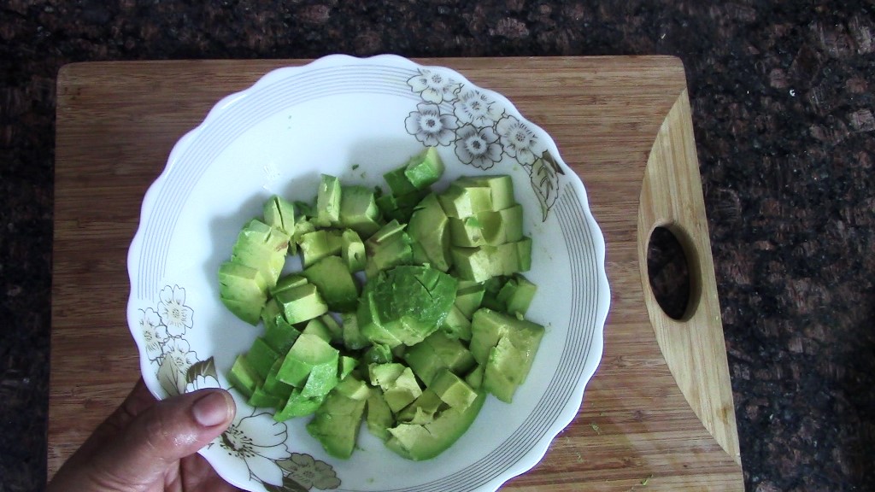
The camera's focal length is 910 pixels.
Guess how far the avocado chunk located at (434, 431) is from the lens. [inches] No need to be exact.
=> 15 inches.
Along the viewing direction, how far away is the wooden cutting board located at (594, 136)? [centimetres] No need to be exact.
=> 43 centimetres.
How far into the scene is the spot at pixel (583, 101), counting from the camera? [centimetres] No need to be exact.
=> 44 centimetres.
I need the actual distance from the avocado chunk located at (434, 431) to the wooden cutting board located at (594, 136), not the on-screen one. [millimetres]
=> 161 millimetres.
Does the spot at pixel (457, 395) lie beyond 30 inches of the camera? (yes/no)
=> No.
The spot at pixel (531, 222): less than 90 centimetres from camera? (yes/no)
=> Yes.
